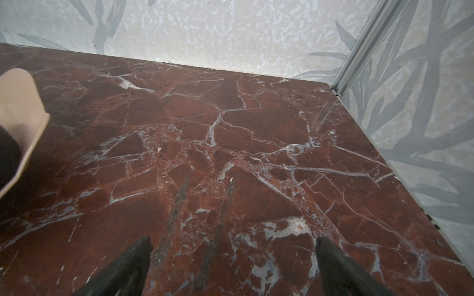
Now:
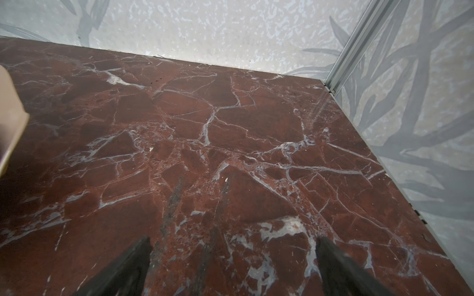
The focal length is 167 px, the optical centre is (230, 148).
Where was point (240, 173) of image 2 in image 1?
[244, 173]
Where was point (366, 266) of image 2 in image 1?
[373, 270]
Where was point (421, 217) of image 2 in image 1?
[433, 222]
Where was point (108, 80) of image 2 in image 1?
[120, 84]
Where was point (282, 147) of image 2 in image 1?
[287, 149]
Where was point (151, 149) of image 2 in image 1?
[159, 149]
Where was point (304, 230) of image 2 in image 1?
[308, 231]
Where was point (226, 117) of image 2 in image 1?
[232, 119]
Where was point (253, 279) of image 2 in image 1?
[257, 277]
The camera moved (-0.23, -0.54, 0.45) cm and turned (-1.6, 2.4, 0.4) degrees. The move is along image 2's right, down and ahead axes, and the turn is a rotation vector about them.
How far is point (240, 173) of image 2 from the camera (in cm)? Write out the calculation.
Same point in image 1: (244, 173)
Lens distortion: small
Corrected for the turn = (244, 173) rotated by (1.6, -2.4, -0.4) degrees = (237, 168)
Shift in y = 168 − 173 = -5 px, too small to triangulate
Depth ≈ 21.1 cm
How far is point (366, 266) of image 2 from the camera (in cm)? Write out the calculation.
Same point in image 1: (373, 270)
Lens distortion: small, but non-square pixels can throw off triangulation
Depth ≈ 16.6 cm
